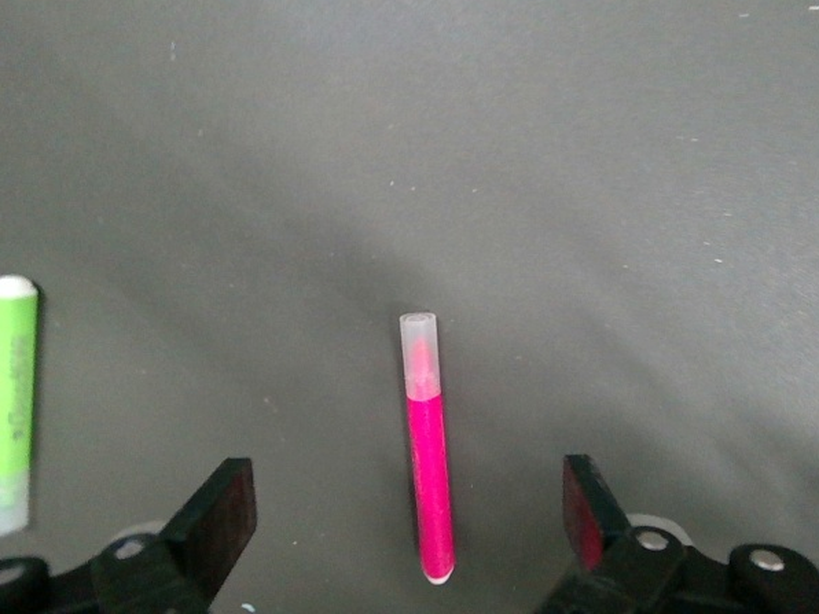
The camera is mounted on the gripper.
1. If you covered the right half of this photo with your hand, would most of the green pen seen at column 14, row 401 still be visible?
yes
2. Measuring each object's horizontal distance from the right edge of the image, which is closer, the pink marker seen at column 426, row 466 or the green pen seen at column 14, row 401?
the pink marker
